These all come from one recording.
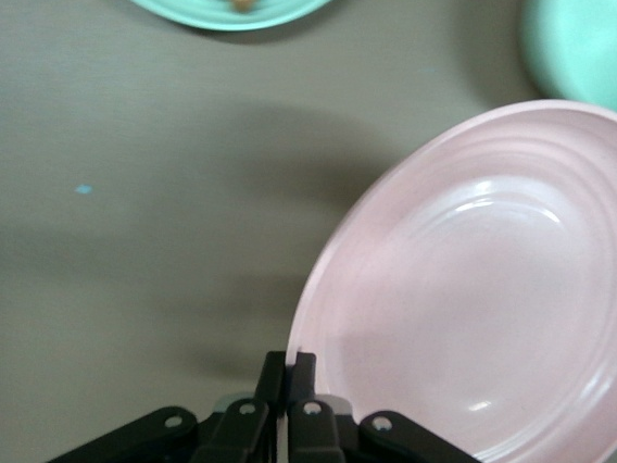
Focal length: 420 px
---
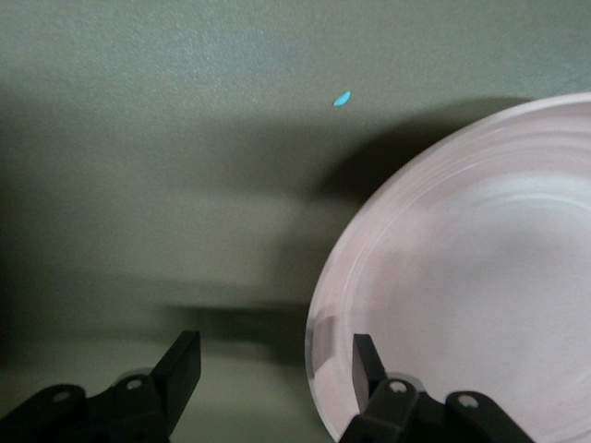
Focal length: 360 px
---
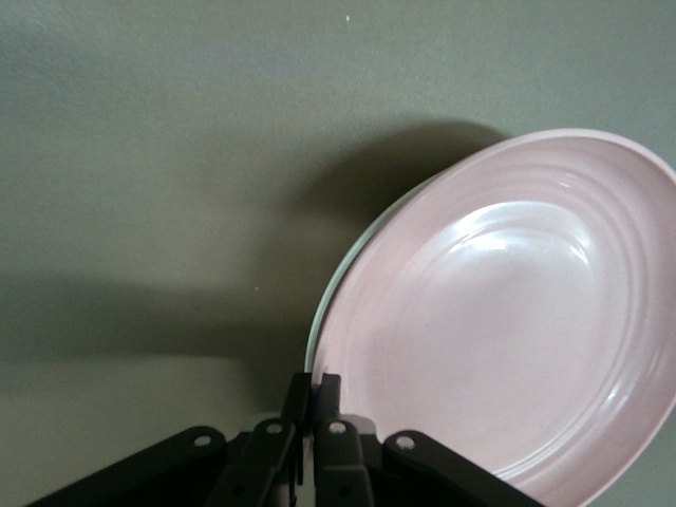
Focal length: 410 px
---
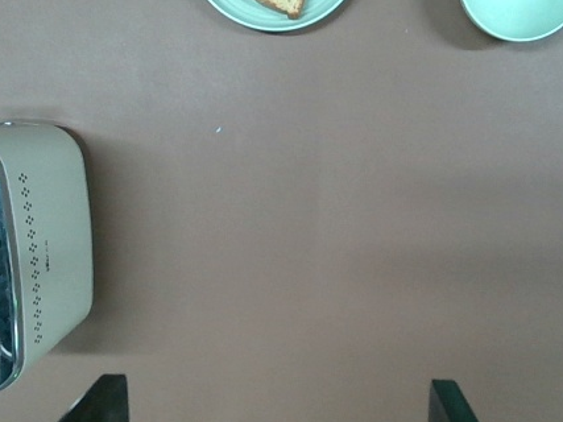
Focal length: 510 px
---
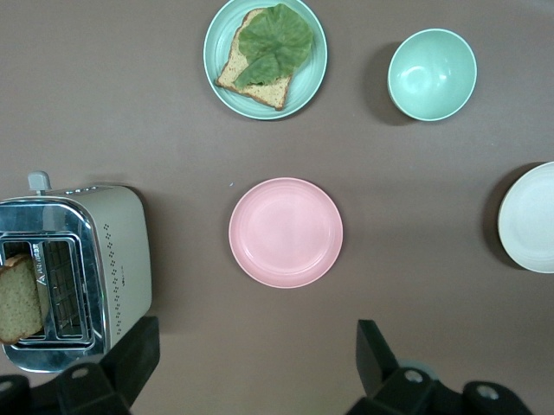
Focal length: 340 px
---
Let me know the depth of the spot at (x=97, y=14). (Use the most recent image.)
21.6 in
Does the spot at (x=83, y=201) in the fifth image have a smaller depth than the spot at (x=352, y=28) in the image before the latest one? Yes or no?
Yes
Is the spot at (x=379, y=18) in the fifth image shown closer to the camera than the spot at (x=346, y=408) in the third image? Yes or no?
No
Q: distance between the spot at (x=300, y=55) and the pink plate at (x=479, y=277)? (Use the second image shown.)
4.9 in
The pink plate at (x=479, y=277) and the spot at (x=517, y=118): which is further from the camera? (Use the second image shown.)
The pink plate at (x=479, y=277)
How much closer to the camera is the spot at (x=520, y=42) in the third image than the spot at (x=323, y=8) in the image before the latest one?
15.1 in
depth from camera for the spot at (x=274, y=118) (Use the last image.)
21.7 in
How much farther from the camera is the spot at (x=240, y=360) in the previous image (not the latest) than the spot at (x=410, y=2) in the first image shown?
15.0 in
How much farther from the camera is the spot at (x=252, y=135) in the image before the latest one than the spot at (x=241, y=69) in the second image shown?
18.3 in
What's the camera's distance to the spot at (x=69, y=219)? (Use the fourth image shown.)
22.2 in
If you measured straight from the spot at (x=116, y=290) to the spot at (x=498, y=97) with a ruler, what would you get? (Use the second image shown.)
7.2 in
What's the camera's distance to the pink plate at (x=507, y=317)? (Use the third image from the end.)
7.8 in
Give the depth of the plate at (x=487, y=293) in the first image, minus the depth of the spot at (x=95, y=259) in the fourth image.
-17.5 in
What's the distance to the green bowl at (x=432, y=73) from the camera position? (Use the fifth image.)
21.4 in
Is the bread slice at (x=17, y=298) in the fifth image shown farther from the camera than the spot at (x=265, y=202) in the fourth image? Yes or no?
No
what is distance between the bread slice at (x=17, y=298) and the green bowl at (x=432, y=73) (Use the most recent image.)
27.0 in
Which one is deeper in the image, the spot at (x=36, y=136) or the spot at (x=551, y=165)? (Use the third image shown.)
The spot at (x=551, y=165)
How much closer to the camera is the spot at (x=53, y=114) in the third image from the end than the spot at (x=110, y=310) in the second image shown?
0.9 in
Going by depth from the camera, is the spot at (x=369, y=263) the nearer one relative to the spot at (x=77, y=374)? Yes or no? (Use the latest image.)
No
